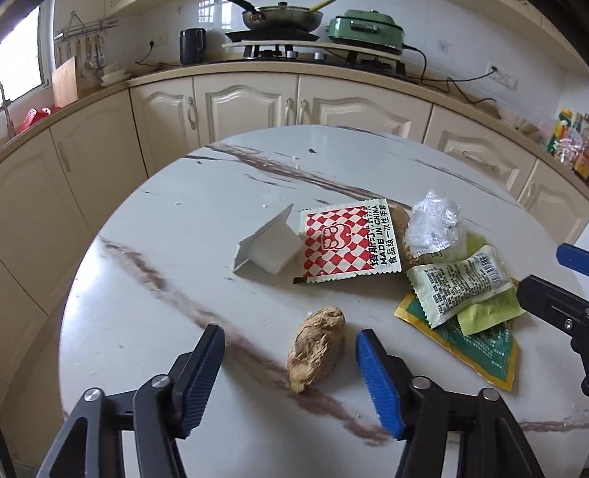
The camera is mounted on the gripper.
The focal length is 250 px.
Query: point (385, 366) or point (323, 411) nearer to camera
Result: point (385, 366)
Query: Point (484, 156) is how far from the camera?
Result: 61.2 centimetres
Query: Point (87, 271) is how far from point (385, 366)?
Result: 20.2 centimetres
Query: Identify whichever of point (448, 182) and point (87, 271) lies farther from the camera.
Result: point (448, 182)
